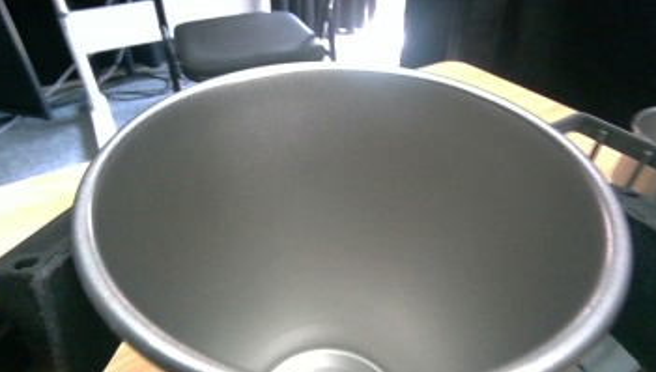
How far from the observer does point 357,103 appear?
4.11 inches

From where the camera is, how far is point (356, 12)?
213.6 cm

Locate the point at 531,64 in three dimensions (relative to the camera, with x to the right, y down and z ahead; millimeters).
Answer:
(640, -383, 1272)

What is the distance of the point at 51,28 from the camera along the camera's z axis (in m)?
1.54

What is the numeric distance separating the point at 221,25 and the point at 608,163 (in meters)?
1.05

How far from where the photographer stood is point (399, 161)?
0.348ft

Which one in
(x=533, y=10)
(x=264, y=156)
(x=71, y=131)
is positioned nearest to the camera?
(x=264, y=156)

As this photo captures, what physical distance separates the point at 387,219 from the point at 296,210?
0.03 m

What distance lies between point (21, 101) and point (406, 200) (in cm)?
166.1

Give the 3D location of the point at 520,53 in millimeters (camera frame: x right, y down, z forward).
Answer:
(615, -425, 1293)

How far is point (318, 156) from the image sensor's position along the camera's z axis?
0.11 metres

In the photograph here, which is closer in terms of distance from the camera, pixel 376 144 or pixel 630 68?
pixel 376 144

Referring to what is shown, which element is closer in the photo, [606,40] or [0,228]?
[0,228]

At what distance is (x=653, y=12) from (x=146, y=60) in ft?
6.17

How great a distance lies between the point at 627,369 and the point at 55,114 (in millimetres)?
1945

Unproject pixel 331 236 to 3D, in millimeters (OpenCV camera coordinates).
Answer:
(1, 14, 116)

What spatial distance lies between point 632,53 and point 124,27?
161.2cm

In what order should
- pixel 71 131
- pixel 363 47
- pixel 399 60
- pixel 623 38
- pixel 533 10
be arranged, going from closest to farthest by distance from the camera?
pixel 623 38
pixel 533 10
pixel 399 60
pixel 71 131
pixel 363 47

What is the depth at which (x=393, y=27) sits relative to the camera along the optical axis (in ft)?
7.10

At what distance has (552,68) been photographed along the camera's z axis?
3.998ft

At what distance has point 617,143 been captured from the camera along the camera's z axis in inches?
7.47

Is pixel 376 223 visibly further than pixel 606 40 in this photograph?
No

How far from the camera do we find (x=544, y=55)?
1.23m
